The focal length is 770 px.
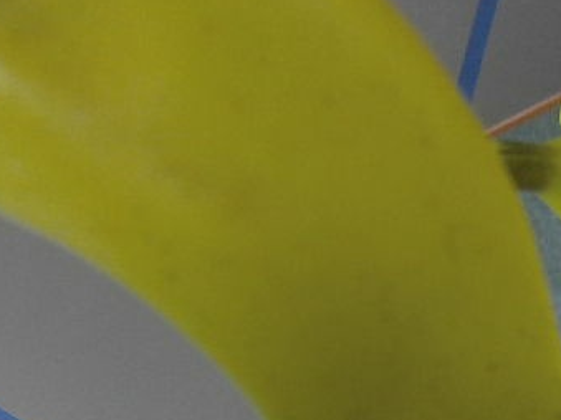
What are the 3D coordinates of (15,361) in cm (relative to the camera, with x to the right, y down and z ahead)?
(-18.4, 10.7, 55.7)

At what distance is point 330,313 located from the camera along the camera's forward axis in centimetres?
9.8

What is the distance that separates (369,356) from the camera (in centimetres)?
9.8

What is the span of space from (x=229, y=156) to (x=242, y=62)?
0.011m

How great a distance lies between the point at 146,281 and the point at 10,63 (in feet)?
0.100

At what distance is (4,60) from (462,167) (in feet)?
0.186

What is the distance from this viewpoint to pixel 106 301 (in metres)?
0.511

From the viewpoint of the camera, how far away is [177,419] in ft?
1.507

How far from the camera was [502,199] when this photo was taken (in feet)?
0.344

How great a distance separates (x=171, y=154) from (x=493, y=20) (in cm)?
32.1

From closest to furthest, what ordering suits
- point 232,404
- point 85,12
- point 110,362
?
point 85,12
point 232,404
point 110,362

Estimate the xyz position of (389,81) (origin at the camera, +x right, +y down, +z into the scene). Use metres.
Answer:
(0.014, -0.016, 0.099)

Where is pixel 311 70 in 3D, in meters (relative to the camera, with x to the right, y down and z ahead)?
(0.004, -0.017, 0.096)

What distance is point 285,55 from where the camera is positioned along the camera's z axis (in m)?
0.096

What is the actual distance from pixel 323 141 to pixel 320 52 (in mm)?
11

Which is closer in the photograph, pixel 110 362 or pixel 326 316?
pixel 326 316

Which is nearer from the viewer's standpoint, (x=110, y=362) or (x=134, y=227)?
(x=134, y=227)

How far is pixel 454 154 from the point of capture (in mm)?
102

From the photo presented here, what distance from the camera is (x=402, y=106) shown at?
9.9 cm

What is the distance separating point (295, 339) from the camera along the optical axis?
0.099 m

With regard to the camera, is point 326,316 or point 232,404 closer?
point 326,316

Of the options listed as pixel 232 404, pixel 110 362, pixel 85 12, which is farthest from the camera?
pixel 110 362

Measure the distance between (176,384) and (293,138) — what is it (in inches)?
15.41
